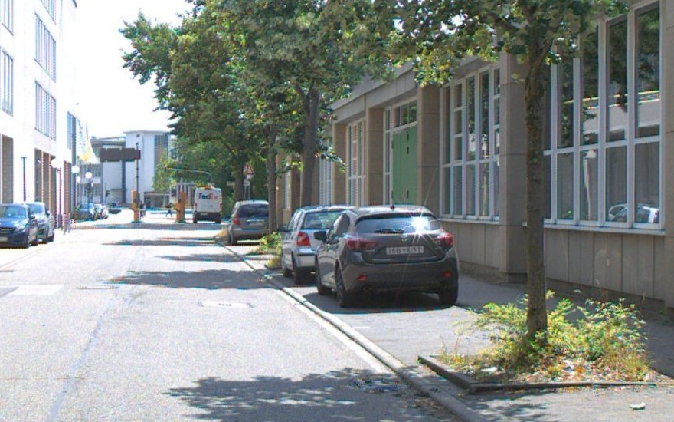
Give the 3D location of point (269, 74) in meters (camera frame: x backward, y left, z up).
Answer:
(-28.77, 1.59, 3.01)

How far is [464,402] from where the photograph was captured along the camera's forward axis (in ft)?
32.6

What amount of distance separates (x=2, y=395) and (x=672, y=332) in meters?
7.97

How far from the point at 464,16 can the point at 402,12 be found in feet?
1.92

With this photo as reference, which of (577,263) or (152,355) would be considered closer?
(152,355)

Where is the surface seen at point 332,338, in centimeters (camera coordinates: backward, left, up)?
(-1468, 6, -143)

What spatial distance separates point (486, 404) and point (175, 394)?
247cm

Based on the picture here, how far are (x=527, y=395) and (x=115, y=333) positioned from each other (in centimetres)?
602

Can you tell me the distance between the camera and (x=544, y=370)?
11.1m

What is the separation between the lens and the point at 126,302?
19.1 meters

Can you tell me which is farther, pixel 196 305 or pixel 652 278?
pixel 196 305

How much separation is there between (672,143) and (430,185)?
1490 centimetres

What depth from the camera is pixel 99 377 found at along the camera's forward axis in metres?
10.8

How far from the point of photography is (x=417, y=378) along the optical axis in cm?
1133

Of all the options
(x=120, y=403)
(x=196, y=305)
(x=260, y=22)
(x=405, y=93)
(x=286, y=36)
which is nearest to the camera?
(x=120, y=403)

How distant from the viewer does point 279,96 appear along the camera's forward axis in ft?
94.3

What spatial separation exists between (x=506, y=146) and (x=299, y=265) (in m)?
4.45

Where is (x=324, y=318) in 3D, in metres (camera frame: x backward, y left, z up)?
(-17.22, 0.19, -1.41)

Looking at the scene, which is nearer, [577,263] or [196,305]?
[196,305]

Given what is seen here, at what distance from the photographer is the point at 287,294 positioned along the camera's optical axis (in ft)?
72.1

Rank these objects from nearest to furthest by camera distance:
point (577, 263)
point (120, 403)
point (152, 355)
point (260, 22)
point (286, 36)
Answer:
point (120, 403) → point (152, 355) → point (577, 263) → point (286, 36) → point (260, 22)

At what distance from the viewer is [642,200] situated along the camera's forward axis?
60.8 feet

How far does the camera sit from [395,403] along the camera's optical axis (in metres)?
10.1
